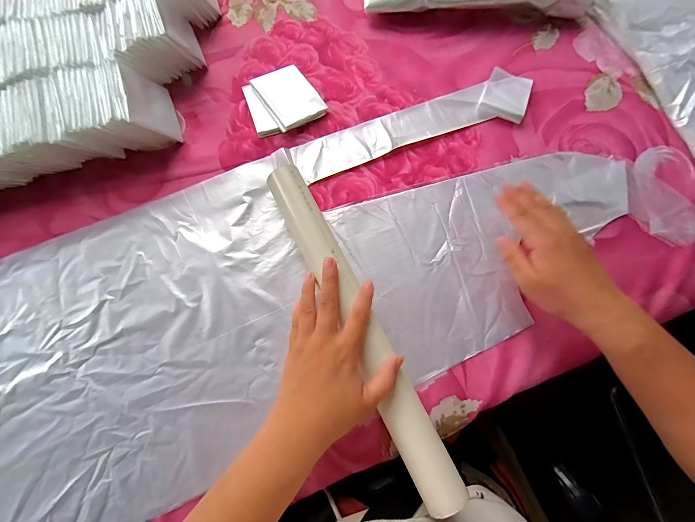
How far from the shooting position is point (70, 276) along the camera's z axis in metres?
0.346

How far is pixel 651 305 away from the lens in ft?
1.137

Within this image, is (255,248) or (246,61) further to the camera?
(246,61)

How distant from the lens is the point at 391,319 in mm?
342

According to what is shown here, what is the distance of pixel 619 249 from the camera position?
36.4cm

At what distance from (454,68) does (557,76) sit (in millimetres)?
137

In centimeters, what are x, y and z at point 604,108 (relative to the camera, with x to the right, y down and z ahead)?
(33.2, -19.7, 41.0)

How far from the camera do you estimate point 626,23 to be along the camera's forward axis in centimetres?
42.0

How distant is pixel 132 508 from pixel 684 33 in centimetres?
81.9

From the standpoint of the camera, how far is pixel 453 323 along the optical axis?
340mm

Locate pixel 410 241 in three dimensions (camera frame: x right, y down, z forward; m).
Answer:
(0.072, -0.022, 0.364)

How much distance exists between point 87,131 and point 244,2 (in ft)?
0.937

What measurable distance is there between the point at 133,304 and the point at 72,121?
0.677 feet

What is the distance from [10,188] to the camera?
0.368m

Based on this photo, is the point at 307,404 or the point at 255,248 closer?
the point at 307,404

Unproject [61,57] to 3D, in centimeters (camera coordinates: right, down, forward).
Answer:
(-32.8, -23.3, 36.4)

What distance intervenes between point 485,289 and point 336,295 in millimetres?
170

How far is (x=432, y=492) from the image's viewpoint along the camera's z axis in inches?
10.58

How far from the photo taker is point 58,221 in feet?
1.192

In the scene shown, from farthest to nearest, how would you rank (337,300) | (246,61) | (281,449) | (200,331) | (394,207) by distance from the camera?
1. (246,61)
2. (394,207)
3. (200,331)
4. (337,300)
5. (281,449)

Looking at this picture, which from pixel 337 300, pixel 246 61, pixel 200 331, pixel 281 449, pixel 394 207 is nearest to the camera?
pixel 281 449

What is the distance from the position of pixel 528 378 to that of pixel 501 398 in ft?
0.117
